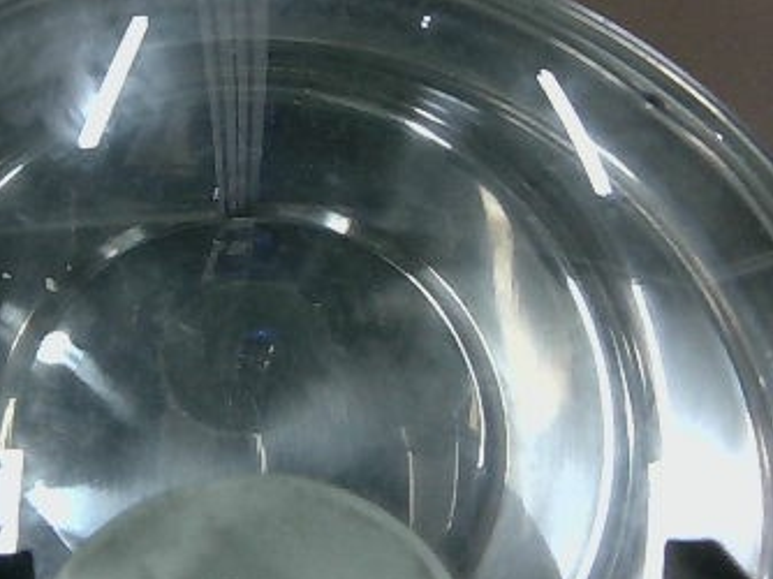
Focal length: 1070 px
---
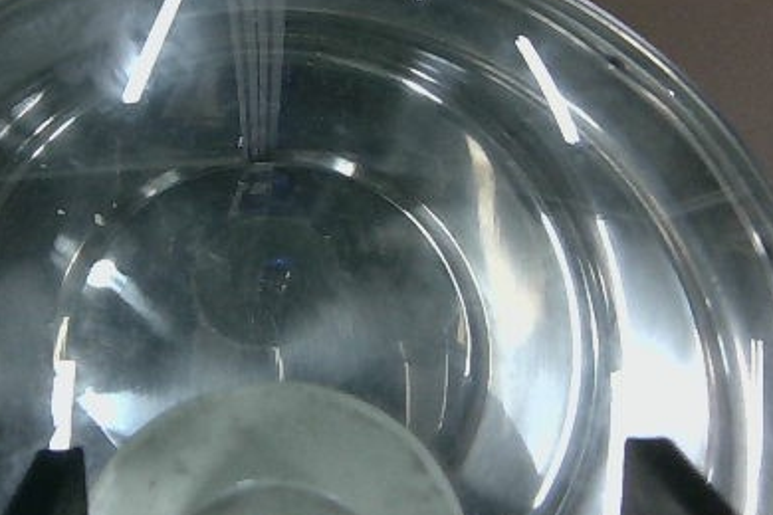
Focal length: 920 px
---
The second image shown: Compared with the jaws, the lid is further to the left in the image.
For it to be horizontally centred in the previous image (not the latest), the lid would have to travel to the right.
